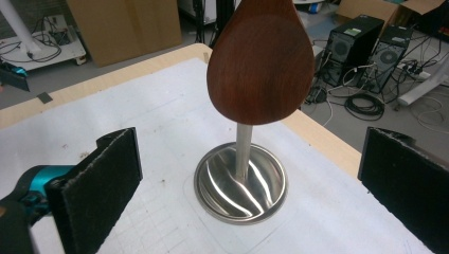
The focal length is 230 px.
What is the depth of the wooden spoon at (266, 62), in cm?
15.4
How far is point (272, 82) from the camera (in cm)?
16.4
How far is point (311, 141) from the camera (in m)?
0.419
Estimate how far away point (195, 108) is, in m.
0.487
